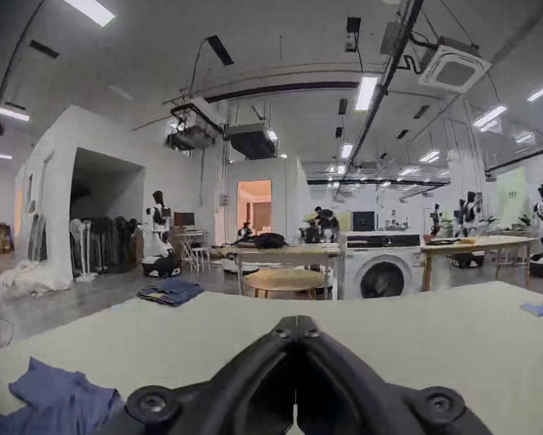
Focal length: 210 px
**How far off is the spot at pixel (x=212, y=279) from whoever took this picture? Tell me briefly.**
The distance from the camera to the spot at pixel (x=212, y=279) is 348.6cm.

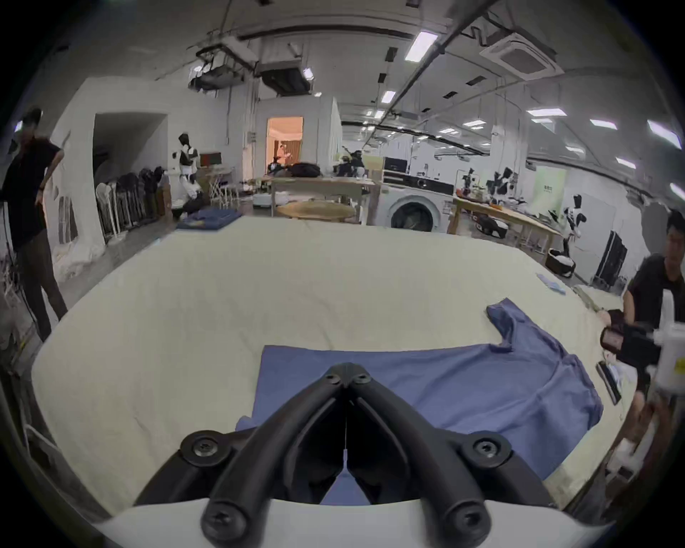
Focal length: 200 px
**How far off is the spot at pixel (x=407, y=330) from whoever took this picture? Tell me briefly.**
The distance from the camera to the spot at pixel (x=407, y=330) is 35.3cm.

